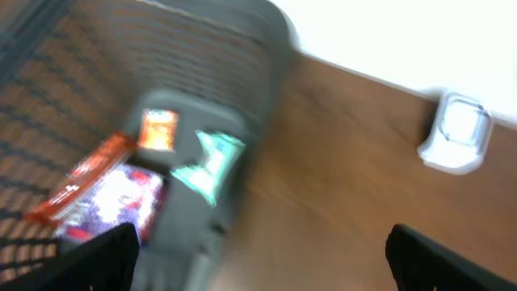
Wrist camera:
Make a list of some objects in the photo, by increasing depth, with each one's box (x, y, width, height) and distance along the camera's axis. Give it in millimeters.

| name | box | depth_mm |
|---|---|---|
| dark gray plastic basket | [0, 0, 293, 281] | 354 |
| purple snack packet | [63, 164, 100, 79] | 400 |
| green and white packet | [171, 130, 75, 78] | 468 |
| small orange packet | [138, 109, 41, 42] | 475 |
| white plastic container | [418, 92, 76, 83] | 496 |

